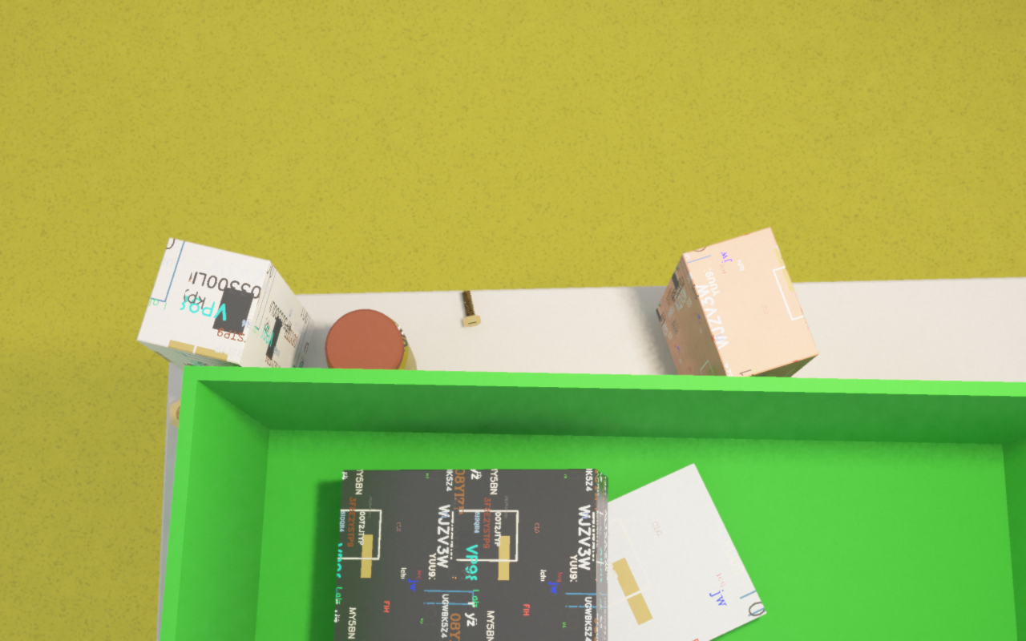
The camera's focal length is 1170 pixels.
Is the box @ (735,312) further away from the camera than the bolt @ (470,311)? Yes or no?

No

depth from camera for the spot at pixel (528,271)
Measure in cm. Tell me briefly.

The spot at pixel (528,271) sits 195.1 cm from the camera.

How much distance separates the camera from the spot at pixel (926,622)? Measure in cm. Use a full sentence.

In this image, the depth of the spot at pixel (926,622) is roughly 89.6 cm.

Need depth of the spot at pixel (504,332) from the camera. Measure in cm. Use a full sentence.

Looking through the camera, the spot at pixel (504,332) is about 95.4 cm away.

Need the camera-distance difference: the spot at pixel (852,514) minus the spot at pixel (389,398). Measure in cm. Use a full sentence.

The depth of the spot at pixel (852,514) exceeds that of the spot at pixel (389,398) by 14.1 cm.

